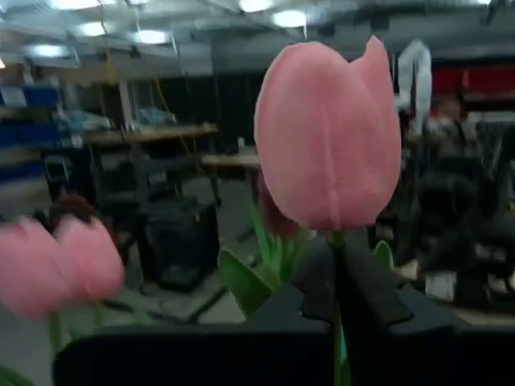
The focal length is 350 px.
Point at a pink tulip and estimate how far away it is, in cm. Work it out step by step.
Position in the image: (326, 123)
Endpoints: (317, 43), (338, 229)
Span in the image = √((338 − 317)² + (229 − 43)²) = 187 px
Physical span ≈ 4.8 cm
Depth = focal length × physical span / span in the image = 350 × 4.8 / 187 = 9.0 cm
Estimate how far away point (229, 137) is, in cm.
413.4
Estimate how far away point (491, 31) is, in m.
4.249
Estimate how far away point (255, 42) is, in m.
4.873
